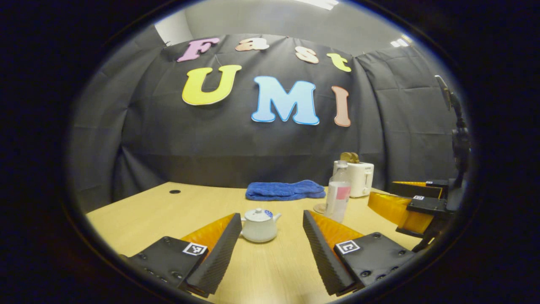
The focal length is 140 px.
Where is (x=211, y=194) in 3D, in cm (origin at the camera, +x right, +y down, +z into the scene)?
(-26.3, 19.5, 54.7)

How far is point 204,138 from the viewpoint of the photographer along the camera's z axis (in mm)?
635

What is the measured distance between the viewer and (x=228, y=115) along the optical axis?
25.47 inches

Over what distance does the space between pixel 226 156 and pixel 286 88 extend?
21.39 inches

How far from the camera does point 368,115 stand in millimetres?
724

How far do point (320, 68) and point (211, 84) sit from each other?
0.716 m

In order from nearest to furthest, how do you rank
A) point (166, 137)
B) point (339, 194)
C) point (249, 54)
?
point (339, 194) < point (166, 137) < point (249, 54)

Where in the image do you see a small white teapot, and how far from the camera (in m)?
(259, 225), 0.247 m

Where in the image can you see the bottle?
(338,196)

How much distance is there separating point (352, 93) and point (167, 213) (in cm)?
120.9

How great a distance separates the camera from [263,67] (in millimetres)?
653

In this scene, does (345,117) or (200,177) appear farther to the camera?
(345,117)

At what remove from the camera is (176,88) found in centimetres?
57.5

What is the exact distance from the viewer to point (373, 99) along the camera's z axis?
26.70 inches

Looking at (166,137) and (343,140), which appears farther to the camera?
(343,140)

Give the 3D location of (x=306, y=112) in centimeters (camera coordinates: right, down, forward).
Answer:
(20.4, -27.3, 69.3)

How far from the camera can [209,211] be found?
37.3 centimetres

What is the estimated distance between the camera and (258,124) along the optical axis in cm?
66.8

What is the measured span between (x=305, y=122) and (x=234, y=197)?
0.554 metres
